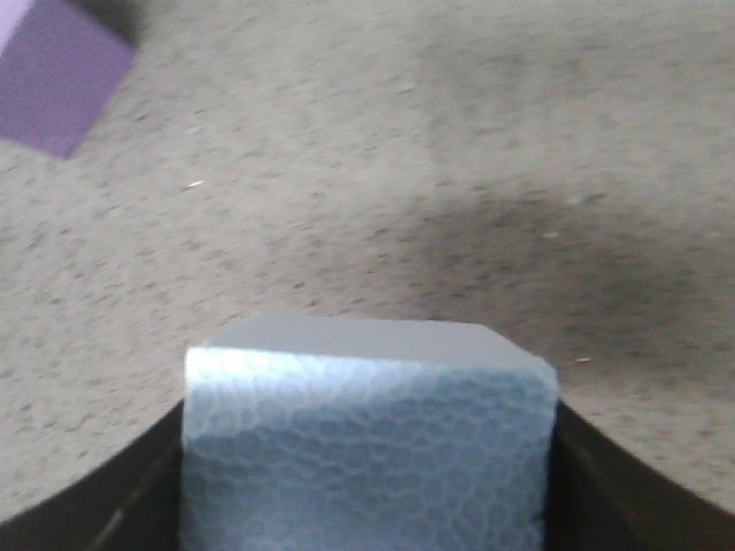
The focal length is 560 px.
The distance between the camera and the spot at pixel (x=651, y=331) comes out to 222 mm.
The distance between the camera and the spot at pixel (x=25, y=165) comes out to 261 mm.
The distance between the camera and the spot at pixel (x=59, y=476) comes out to 250 mm.
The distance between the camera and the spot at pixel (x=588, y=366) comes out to 224 mm.
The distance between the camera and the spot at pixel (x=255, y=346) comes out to 95 mm.
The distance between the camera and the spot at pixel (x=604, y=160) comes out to 228 mm.
